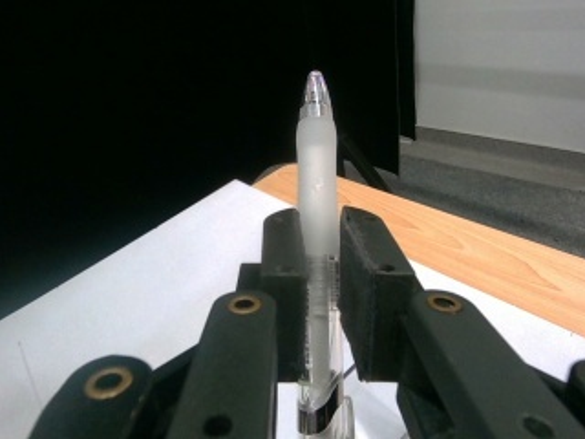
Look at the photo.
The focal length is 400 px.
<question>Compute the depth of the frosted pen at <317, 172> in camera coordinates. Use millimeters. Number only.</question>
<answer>97</answer>
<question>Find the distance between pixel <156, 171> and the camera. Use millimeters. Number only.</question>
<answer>858</answer>
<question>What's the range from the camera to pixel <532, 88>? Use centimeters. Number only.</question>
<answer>139</answer>
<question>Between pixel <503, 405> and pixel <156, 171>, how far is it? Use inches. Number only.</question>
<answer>35</answer>
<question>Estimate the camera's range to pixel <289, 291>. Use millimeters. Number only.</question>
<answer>77</answer>
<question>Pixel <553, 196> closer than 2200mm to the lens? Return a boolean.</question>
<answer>true</answer>
